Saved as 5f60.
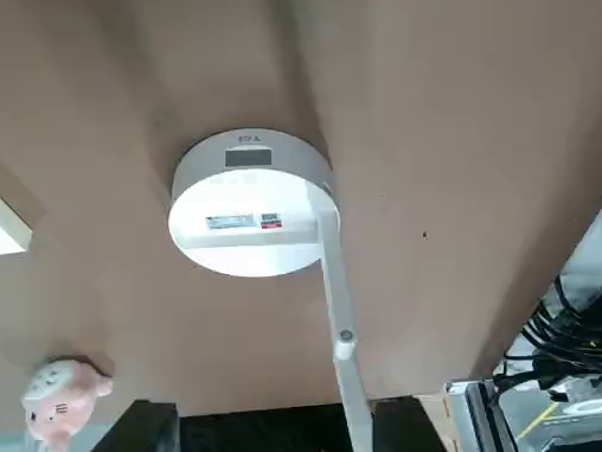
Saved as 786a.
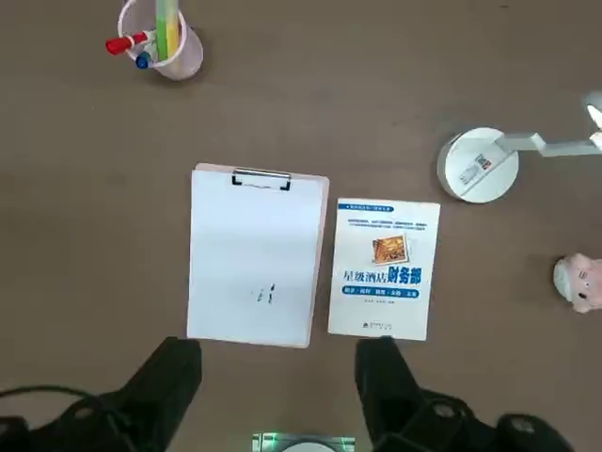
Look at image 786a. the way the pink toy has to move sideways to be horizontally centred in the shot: left.
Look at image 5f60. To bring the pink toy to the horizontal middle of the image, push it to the right.
